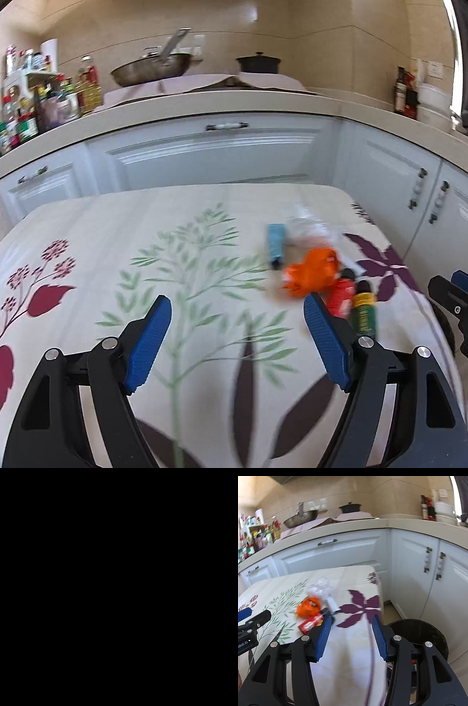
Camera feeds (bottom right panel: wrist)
foreground pick, the dark bin near (419, 635) vs the spot at (402, 609): the dark bin near (419, 635)
depth reading for the red packet near (311, 624): 18.0 centimeters
the spot at (394, 510) camera depth: 62.0 centimeters
